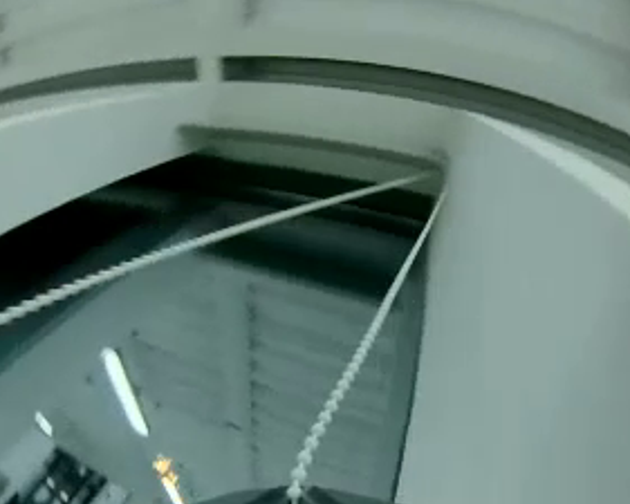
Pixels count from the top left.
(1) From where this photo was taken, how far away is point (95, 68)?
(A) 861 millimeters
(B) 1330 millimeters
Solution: (B) 1330 millimeters
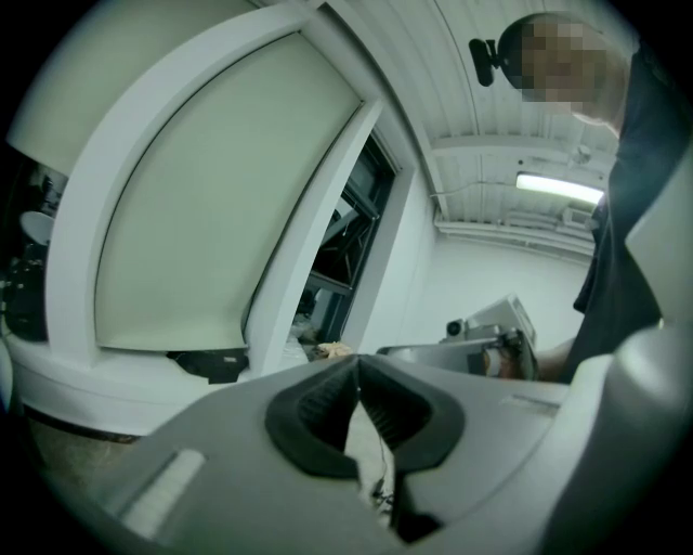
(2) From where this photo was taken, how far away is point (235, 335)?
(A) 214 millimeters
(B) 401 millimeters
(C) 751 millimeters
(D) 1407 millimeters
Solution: (C) 751 millimeters
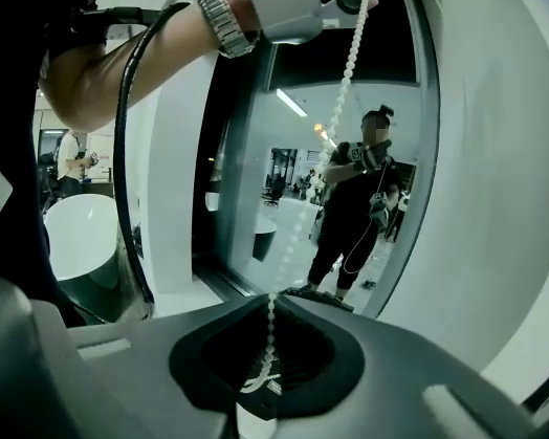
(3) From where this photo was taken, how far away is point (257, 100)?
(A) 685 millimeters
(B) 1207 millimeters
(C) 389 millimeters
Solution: (A) 685 millimeters
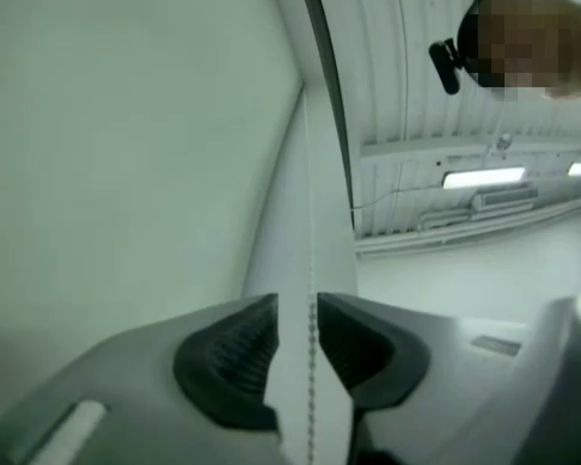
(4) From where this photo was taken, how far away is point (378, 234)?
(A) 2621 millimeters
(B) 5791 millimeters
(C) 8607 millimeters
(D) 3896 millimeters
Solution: (A) 2621 millimeters
